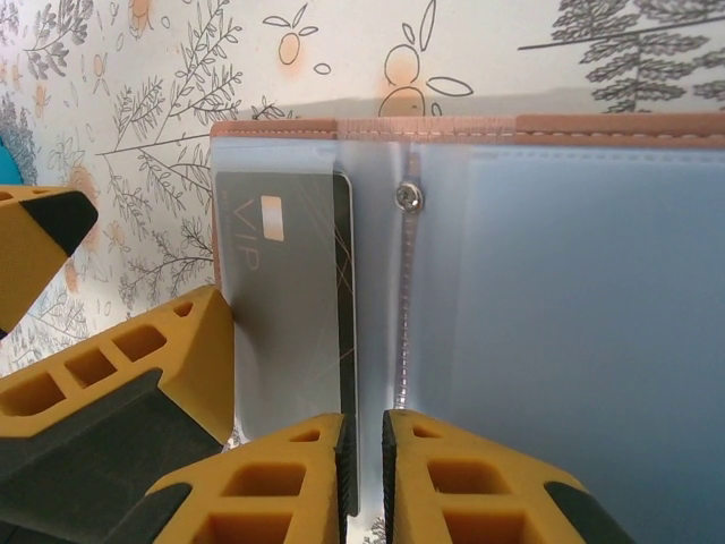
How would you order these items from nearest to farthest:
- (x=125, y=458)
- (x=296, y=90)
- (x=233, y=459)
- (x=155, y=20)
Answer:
1. (x=233, y=459)
2. (x=125, y=458)
3. (x=296, y=90)
4. (x=155, y=20)

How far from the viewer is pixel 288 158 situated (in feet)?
0.373

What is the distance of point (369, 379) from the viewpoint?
0.377 ft

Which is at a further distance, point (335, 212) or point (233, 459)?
point (335, 212)

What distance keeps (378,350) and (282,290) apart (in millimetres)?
31

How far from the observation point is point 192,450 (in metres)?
0.112

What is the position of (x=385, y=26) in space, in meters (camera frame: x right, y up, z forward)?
(0.005, 0.056, 0.101)

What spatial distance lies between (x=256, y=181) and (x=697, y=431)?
0.108 meters

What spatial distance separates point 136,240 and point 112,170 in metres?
0.037

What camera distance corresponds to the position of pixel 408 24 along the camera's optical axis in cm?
9.7

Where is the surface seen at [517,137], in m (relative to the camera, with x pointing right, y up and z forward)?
(0.029, 0.025, 0.083)

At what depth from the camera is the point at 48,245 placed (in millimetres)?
179

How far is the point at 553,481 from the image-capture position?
0.064m

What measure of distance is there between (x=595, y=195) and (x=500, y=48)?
3.4 cm

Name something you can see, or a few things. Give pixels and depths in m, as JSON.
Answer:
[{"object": "dark credit card", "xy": [283, 296], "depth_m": 0.122}]

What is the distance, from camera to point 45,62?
24.5 centimetres

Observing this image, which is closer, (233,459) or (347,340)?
(233,459)

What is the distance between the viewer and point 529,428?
0.092 metres
